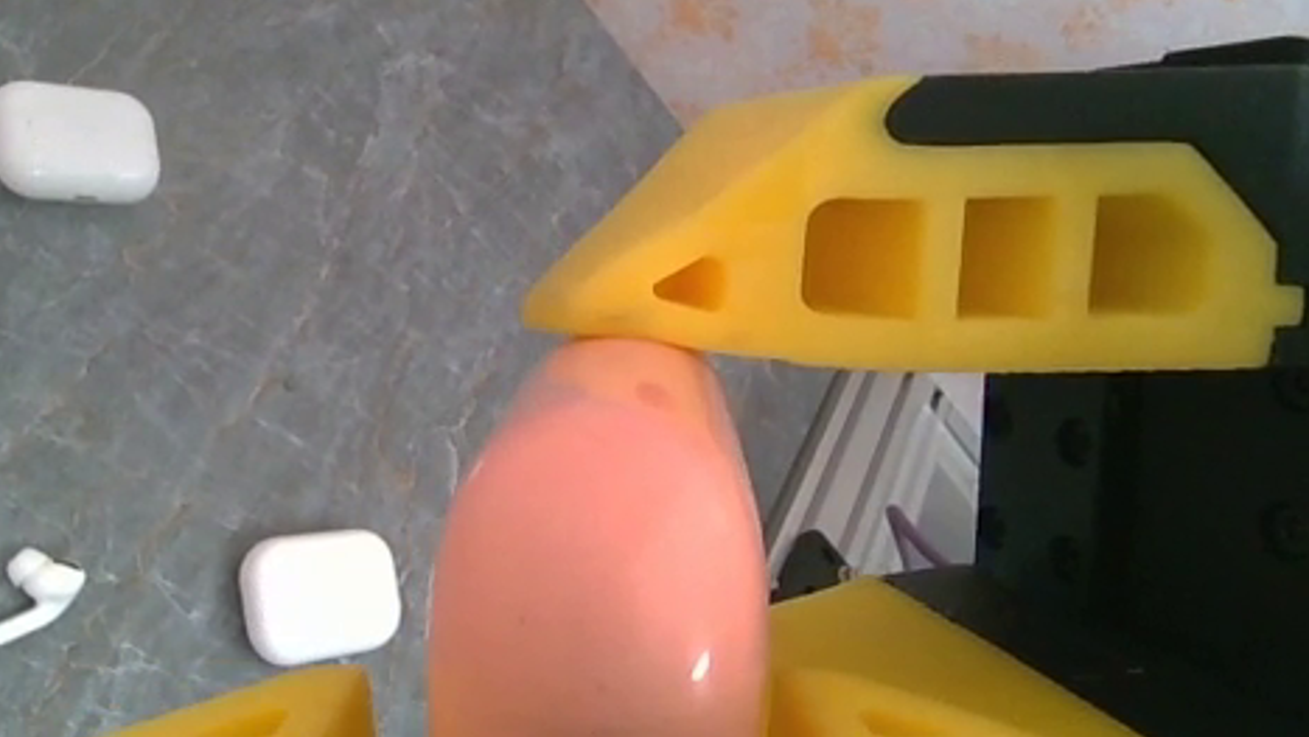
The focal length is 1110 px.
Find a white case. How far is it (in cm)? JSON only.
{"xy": [68, 144], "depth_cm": 39.2}
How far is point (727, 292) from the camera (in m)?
0.096
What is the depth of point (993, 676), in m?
0.114
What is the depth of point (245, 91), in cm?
48.2
